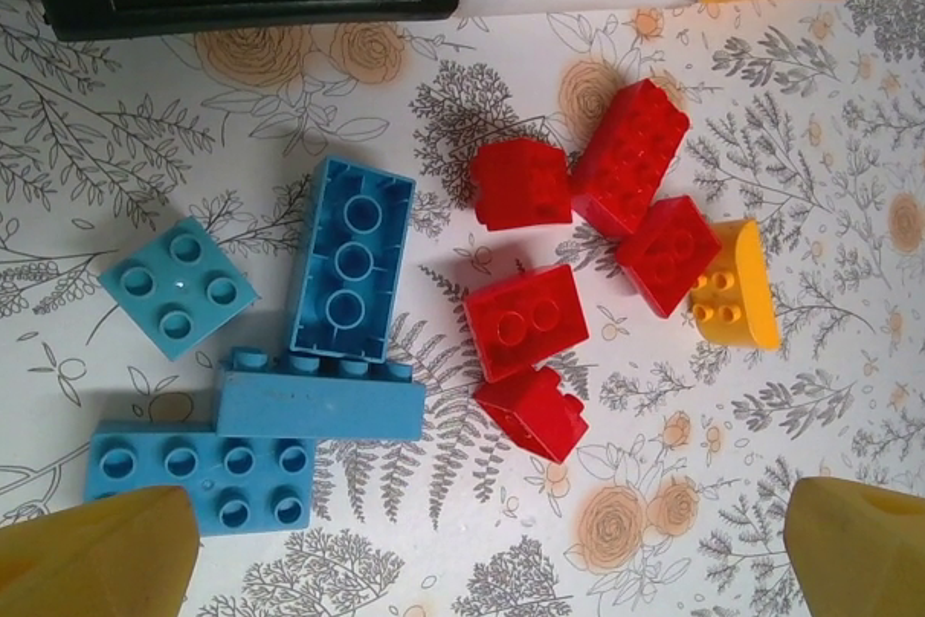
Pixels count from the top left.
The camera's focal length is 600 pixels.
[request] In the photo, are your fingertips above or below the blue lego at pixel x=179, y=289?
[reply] Below.
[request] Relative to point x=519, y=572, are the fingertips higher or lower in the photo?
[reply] Higher.
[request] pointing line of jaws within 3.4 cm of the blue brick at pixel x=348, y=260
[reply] Nope.
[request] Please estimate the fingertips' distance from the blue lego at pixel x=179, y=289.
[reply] ~12.6 cm.
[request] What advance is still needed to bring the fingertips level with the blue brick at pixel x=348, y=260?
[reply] ~11.6 cm.
